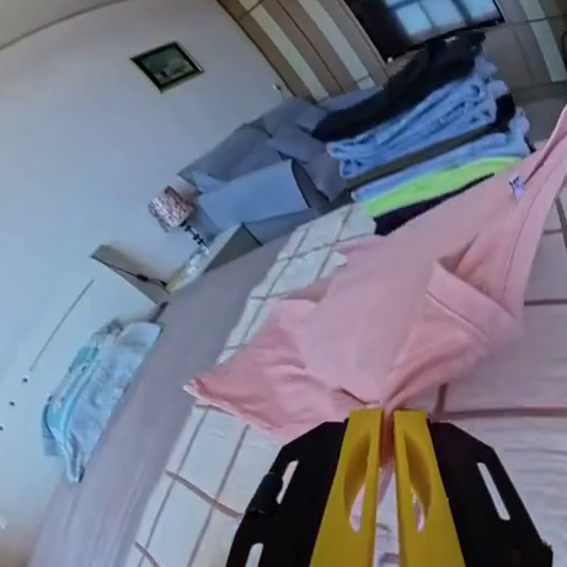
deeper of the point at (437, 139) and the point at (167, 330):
the point at (167, 330)
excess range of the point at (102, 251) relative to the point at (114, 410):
0.69 m
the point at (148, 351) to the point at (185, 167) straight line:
1.41 m
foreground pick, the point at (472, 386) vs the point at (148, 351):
the point at (472, 386)
